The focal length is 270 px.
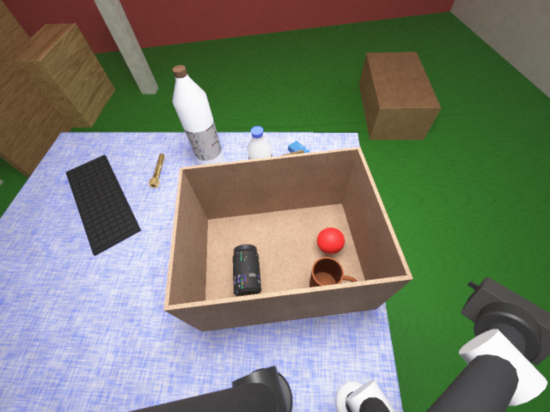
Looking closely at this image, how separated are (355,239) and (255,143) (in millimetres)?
353

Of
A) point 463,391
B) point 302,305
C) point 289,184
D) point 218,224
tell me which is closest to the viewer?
point 463,391

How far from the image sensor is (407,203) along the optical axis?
1.64m

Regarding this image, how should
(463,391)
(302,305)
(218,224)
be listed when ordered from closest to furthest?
1. (463,391)
2. (302,305)
3. (218,224)

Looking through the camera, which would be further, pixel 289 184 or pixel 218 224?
pixel 218 224

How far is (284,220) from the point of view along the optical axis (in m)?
0.75

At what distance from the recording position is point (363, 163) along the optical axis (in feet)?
1.86

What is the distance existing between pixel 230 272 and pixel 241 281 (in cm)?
8.7

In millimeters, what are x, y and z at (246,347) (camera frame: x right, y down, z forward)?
(-63, 308, 585)

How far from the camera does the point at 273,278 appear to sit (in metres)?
0.66

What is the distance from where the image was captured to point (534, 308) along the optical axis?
40.5 centimetres

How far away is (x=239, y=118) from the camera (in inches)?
85.07

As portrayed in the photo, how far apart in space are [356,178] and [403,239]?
3.511ft

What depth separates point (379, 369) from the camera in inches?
21.70

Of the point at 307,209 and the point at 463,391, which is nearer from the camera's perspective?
the point at 463,391

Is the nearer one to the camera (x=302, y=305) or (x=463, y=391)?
(x=463, y=391)

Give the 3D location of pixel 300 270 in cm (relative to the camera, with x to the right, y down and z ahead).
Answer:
(6.3, 16.2, 67.0)

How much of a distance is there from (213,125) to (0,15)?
197.8 cm

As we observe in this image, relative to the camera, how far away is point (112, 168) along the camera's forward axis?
890 millimetres

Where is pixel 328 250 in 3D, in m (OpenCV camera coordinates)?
(0.130, 0.107, 0.648)

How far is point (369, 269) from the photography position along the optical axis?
0.61 m

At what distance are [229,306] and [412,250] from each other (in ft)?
4.36

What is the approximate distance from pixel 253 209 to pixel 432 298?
44.40 inches
